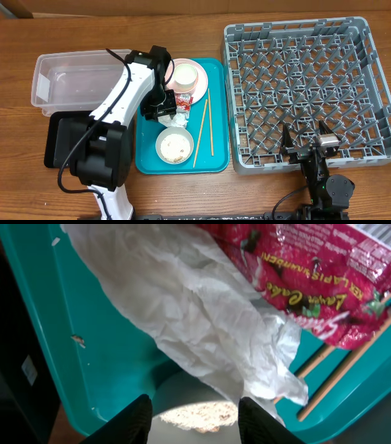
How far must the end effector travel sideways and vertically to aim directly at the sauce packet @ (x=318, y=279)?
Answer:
2.0 inches right / 2.2 inches up
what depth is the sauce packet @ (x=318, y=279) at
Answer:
3.2 inches
